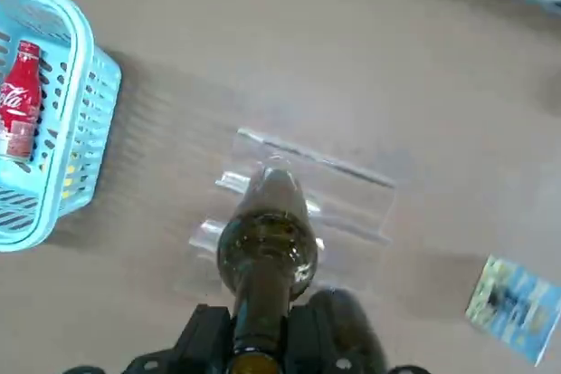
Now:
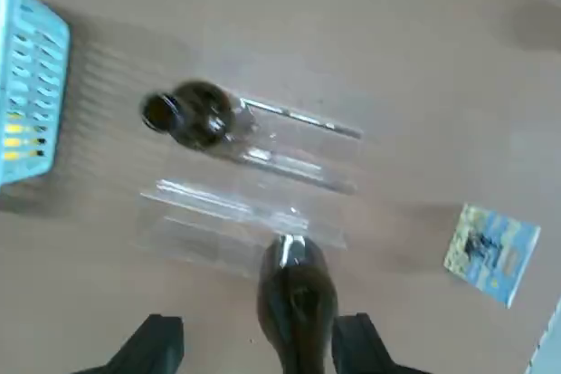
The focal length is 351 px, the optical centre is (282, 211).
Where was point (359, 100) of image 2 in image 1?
[395, 153]
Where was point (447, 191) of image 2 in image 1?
[473, 243]
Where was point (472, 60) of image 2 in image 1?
[503, 122]
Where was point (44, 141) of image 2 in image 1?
[88, 177]
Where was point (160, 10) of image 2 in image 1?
[211, 58]
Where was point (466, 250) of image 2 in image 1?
[490, 303]
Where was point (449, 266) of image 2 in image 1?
[471, 317]
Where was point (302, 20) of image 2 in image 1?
[346, 76]
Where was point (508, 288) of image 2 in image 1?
[535, 347]
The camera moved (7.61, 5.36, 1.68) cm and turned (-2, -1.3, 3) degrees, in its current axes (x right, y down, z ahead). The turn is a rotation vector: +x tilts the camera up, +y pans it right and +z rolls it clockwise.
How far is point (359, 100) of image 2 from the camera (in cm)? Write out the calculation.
In image 1: (395, 153)
Lens distortion: small
Corrected for the turn = (395, 153) rotated by (2, 1.3, -3) degrees = (401, 134)
Shift in x = 401 - 359 = 42 px
Pixels from centre = 401 - 282 = 119 px
Depth = (focal length · move right - pixels from centre · move ahead) / shift = (351 · 7.61 - 119 · 1.68) / 42 = (2671.11 - 199.92) / 42 = 2471.19 / 42 = 58.8 cm
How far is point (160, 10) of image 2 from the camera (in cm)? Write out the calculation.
In image 1: (211, 58)
Lens distortion: small
Corrected for the turn = (211, 58) rotated by (2, 1.3, -3) degrees = (210, 48)
Shift in x = 210 - 160 = 50 px
Pixels from centre = 210 - 282 = -72 px
Depth = (focal length · move right - pixels from centre · move ahead) / shift = (351 · 7.61 - (-72) · 1.68) / 50 = (2671.11 - (-120.96)) / 50 = 2792.07 / 50 = 55.8 cm
